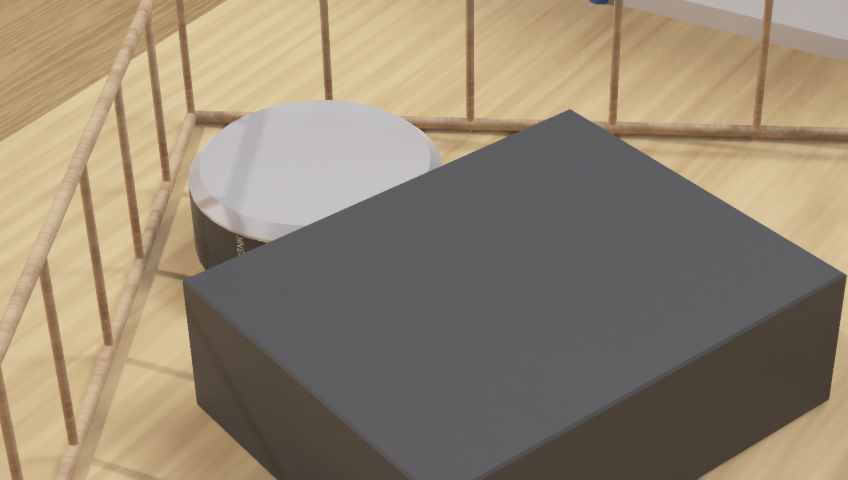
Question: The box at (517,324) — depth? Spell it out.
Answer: fifty-one centimetres

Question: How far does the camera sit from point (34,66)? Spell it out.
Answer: two hundred thirty-seven centimetres

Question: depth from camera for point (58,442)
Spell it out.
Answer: fifty-five centimetres

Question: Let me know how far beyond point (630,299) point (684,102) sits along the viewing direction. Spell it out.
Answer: eighteen centimetres

